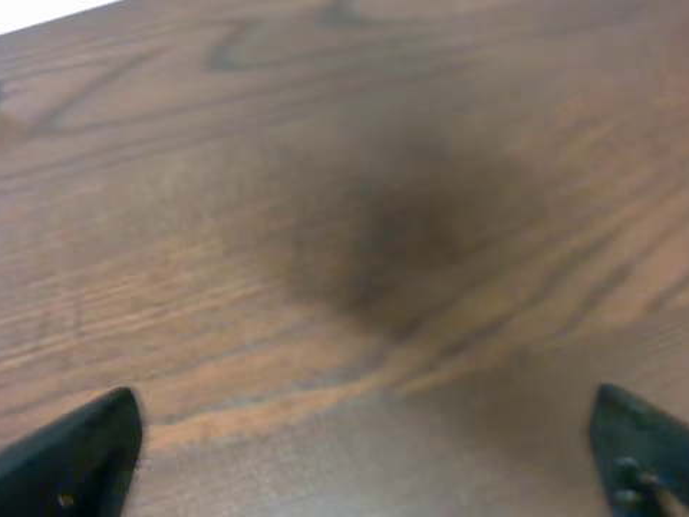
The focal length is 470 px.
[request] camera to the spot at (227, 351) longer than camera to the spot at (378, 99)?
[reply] no
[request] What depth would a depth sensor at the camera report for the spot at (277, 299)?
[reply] 270 mm
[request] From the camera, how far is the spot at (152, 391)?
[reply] 260 mm
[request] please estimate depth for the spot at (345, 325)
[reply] 260 mm
